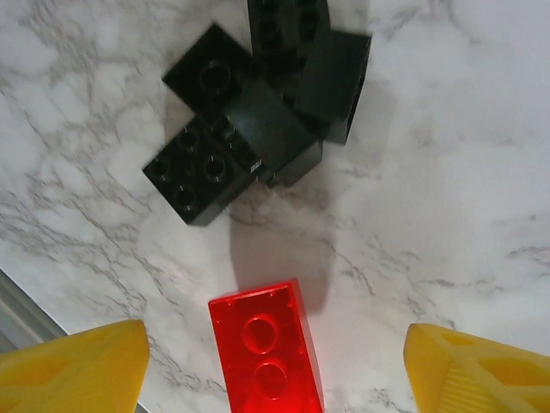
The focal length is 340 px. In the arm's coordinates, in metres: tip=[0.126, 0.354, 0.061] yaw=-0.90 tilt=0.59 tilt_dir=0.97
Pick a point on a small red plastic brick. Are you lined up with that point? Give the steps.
Small red plastic brick: pixel (260, 324)
Going straight down, the gripper lands at: (291, 321)
Error right in the picture ≈ -0.011 m
Error up in the picture ≈ -0.001 m
Picture right, in the arm's axes = (cos(yaw), sin(yaw)) = (cos(-0.90), sin(-0.90)) = (0.622, -0.783)
Picture up, in the arm's axes = (-sin(yaw), cos(yaw)) = (0.783, 0.622)
Move = error right × picture right + error up × picture up = -0.011 × (0.622, -0.783) + (-0.001) × (0.783, 0.622) = (-0.008, 0.008) m
Goal = tip + move = (0.126, 0.354) + (-0.008, 0.008) = (0.118, 0.362) m
Length of the move = √((-0.008)² + 0.008²) = 0.011 m
Lined up (within 0.02 m)? 0.011 < 0.02, so yes
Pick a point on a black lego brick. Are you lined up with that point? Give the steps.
Black lego brick: pixel (198, 176)
Going straight down, the gripper lands at: (291, 321)
Error right in the picture ≈ -0.037 m
Error up in the picture ≈ 0.053 m
Picture right, in the arm's axes = (cos(yaw), sin(yaw)) = (cos(-0.90), sin(-0.90)) = (0.622, -0.783)
Picture up, in the arm's axes = (-sin(yaw), cos(yaw)) = (0.783, 0.622)
Move = error right × picture right + error up × picture up = -0.037 × (0.622, -0.783) + 0.053 × (0.783, 0.622) = (0.018, 0.062) m
Goal = tip + move = (0.126, 0.354) + (0.018, 0.062) = (0.144, 0.416) m
Length of the move = √(0.018² + 0.062²) = 0.065 m
Lined up (within 0.02 m)? 0.065 ≥ 0.02, so no
